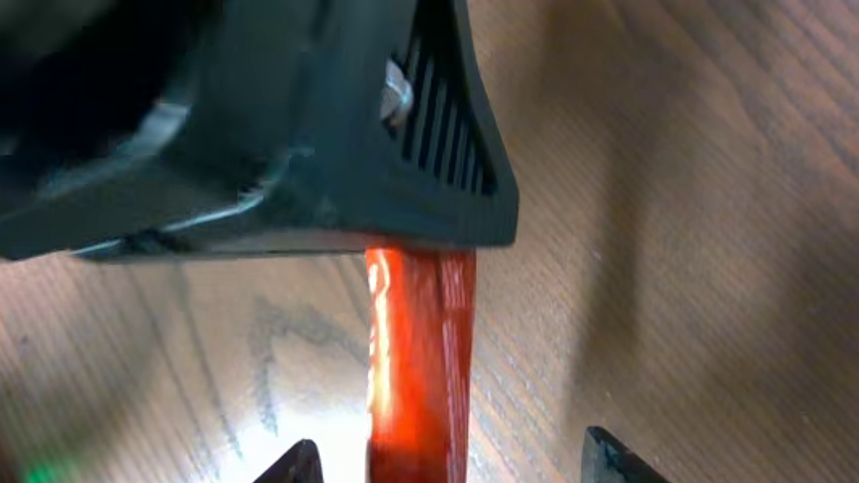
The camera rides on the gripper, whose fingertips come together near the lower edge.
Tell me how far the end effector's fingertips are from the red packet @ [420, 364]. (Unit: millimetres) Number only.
21

